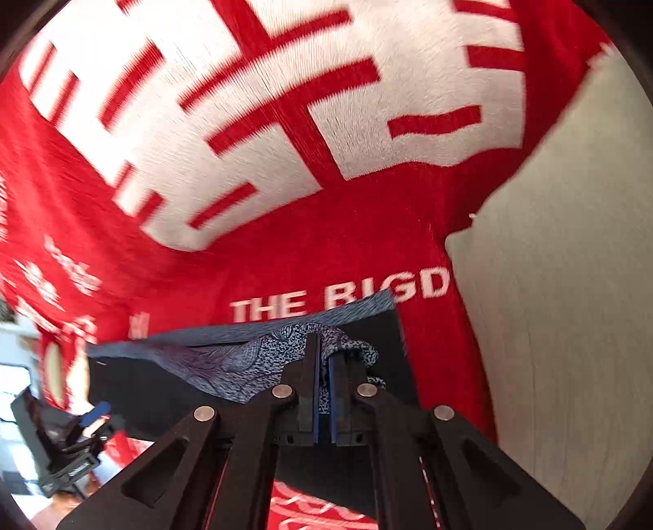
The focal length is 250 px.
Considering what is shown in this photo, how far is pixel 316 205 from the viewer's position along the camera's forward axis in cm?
21.2

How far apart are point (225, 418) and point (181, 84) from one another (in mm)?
179

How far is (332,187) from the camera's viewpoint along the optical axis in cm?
19.3

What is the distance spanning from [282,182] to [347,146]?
2.28 inches

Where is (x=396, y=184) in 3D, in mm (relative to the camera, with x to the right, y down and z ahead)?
(60, -75, 187)

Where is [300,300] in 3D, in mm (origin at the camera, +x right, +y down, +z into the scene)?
(-20, 23, 238)

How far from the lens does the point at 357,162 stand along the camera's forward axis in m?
0.170

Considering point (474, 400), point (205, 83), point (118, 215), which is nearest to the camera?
point (205, 83)

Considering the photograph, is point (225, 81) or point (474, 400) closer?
point (225, 81)

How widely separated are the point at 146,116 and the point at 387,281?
23.0 centimetres

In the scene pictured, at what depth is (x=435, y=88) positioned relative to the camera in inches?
4.33

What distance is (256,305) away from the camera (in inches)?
10.11

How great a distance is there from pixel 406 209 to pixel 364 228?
0.137 ft

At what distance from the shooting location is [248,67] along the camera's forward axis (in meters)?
0.103

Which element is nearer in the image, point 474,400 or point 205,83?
point 205,83

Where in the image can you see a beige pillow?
(563, 285)

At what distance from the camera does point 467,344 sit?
0.165 metres

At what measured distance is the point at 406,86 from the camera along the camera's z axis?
4.47 inches
